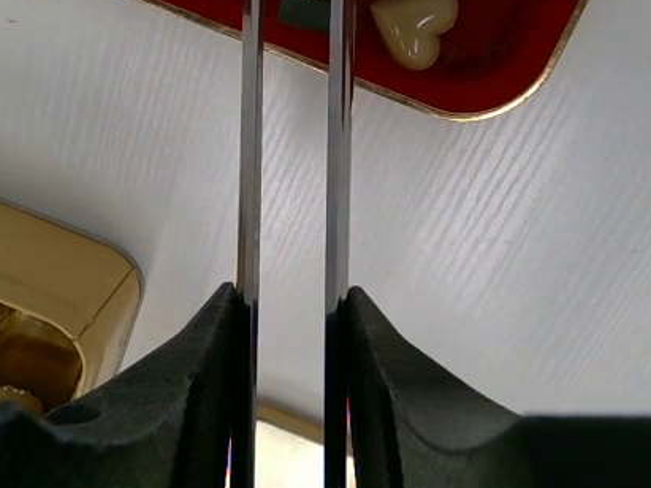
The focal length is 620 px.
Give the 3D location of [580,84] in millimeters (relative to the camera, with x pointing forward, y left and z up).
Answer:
(217, -89, 56)

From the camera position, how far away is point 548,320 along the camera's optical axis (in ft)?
0.85

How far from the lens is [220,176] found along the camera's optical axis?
24.0 centimetres

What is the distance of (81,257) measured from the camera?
0.24m

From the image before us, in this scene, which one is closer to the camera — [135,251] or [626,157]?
[626,157]

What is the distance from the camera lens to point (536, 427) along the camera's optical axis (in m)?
0.04

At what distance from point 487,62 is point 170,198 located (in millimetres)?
130

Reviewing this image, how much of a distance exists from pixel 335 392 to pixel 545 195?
144 millimetres

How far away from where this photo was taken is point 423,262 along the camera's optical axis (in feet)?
0.82

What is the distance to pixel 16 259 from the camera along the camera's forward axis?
223 mm

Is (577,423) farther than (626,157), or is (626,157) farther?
(626,157)

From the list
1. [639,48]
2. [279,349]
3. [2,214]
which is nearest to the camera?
[639,48]

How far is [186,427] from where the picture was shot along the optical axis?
7.0 cm

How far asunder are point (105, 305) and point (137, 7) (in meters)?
0.11

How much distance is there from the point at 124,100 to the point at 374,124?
95mm

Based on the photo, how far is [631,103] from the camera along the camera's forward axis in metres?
0.22

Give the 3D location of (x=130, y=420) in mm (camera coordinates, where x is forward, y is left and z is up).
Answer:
(69, 22, -20)

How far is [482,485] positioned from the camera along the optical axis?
4.5 centimetres

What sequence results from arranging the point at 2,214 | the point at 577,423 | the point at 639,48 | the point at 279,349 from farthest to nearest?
the point at 279,349 > the point at 2,214 > the point at 639,48 > the point at 577,423

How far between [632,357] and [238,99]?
0.630ft

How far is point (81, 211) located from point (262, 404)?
118 millimetres

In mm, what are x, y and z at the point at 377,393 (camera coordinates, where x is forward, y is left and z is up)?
(86, -7, -20)
